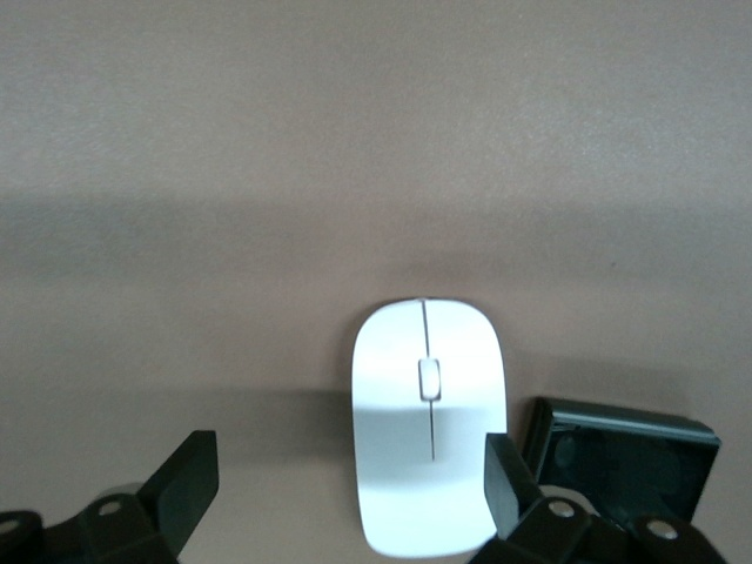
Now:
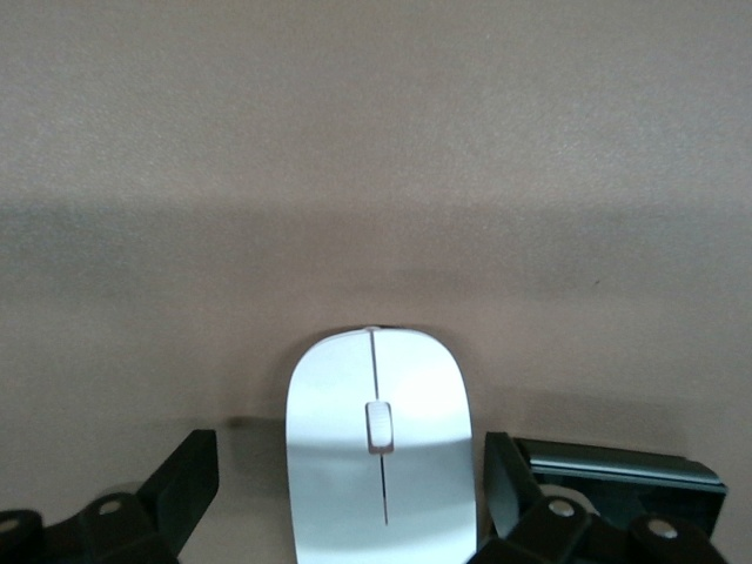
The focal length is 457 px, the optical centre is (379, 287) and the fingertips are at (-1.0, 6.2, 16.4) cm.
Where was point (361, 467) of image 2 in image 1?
[413, 413]
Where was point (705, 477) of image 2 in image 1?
[702, 432]
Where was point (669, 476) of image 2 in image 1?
[671, 430]
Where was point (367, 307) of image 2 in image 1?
[417, 281]
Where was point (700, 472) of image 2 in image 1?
[698, 428]
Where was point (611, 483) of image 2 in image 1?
[621, 433]
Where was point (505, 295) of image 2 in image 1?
[534, 274]
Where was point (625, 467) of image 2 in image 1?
[634, 421]
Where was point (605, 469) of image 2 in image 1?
[616, 422]
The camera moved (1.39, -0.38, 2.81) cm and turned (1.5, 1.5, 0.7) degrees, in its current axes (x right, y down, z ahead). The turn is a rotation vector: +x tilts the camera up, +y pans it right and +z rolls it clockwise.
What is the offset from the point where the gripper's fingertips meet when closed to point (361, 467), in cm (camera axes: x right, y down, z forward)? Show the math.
Same point in image 1: (413, 413)
Lens distortion: small
Without the rotation = (413, 413) rotated by (-1.5, -1.5, -0.7) degrees = (403, 425)
Parallax in x = 403 - 361 = 42 px
Pixels from centre = 403 - 379 = 24 px
Depth = (focal length * move right - pixels from centre * move ahead) / parallax = (457 * 1.39 - 24 * 2.81) / 42 = (635.23 - 67.44) / 42 = 567.79 / 42 = 13.5 cm
Right of the camera = (x - centre x) * depth / focal length = (361 - 379) * 13.5 / 457 = -0.5 cm
Down from the camera = (y - centre y) * depth / focal length = (467 - 287) * 13.5 / 457 = 5.3 cm
Offset = (right, down, depth) - fingertips = (-0.5, 5.3, 13.5) - (-1.0, 6.2, 16.4) = (0.5, -0.9, -2.9) cm
Is that point where the fingertips would close? maybe
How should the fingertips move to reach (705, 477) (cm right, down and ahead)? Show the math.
Same point in image 1: (702, 432)
Lens distortion: small
Without the rotation = (702, 432) rotated by (-1.5, -1.5, -0.7) degrees = (689, 439)
Parallax in y = 439 - 477 = -38 px
Pixels from centre = 439 - 287 = 152 px
Depth = (focal length * move down - pixels from centre * move ahead) / parallax = (457 * (-0.38) - 152 * 2.81) / (-38) = (-173.66 - 427.12) / (-38) = -600.78 / (-38) = 15.8 cm
Right of the camera: about 11.4 cm
Down from the camera: about 6.7 cm
Offset = (right, down, depth) - fingertips = (11.4, 6.7, 15.8) - (-1.0, 6.2, 16.4) = (12.4, 0.5, -0.6) cm
Is that point where the fingertips would close? no
